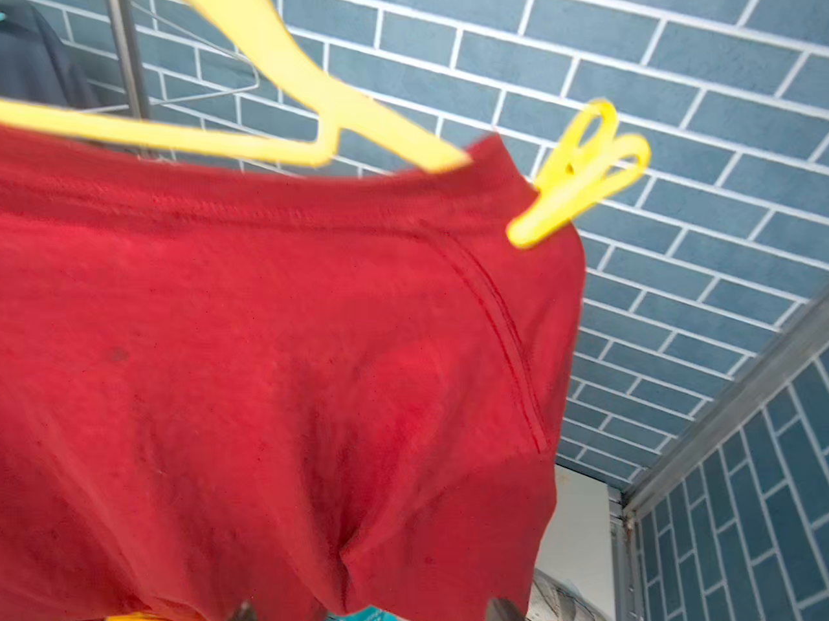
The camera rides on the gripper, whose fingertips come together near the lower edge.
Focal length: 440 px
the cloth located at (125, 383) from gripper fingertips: 0.165 m.
